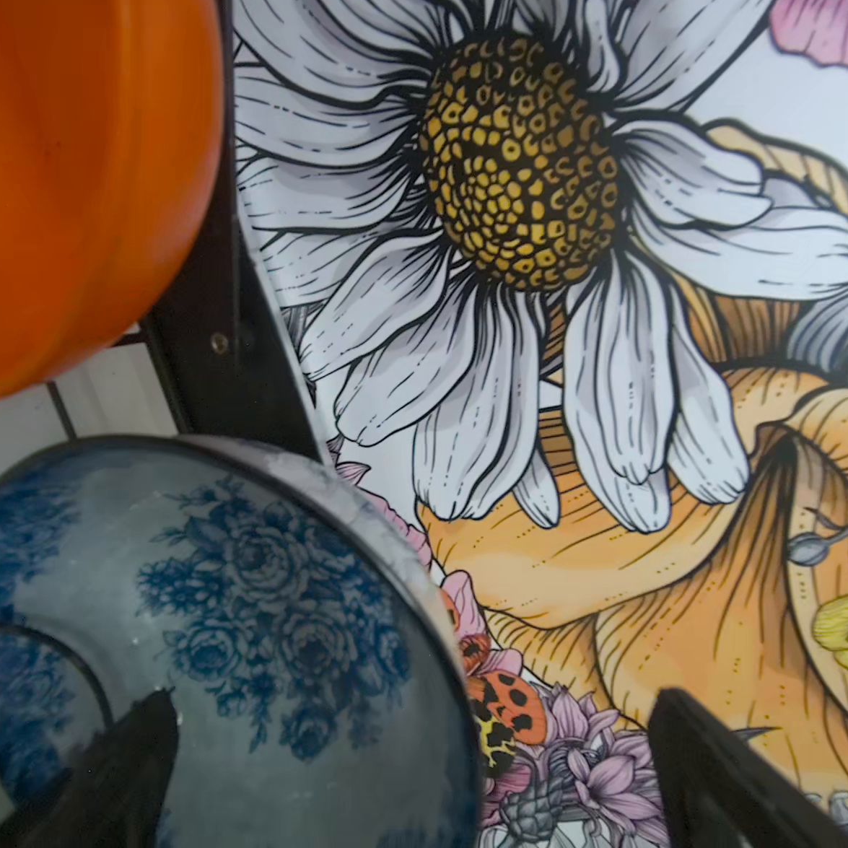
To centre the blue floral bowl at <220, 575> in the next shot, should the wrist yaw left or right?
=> left
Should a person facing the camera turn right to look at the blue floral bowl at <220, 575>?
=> yes
